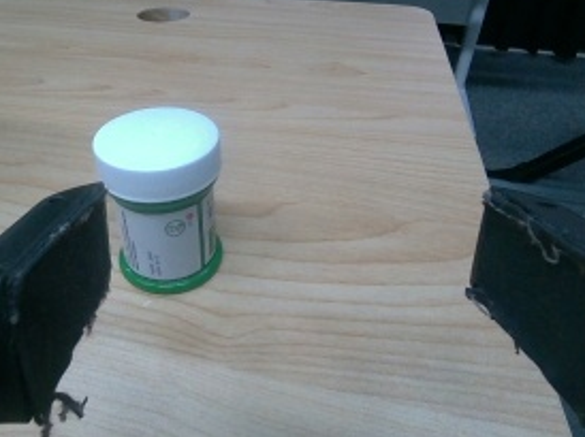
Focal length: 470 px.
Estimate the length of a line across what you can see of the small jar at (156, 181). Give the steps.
True size ≈ 6.3 cm
Opposite edges: (155, 109), (158, 293)
Apparent size = √((158 - 155)² + (293 - 109)²) = 184 px
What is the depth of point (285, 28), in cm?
39.1
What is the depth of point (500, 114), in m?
1.603
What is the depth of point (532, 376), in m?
0.137
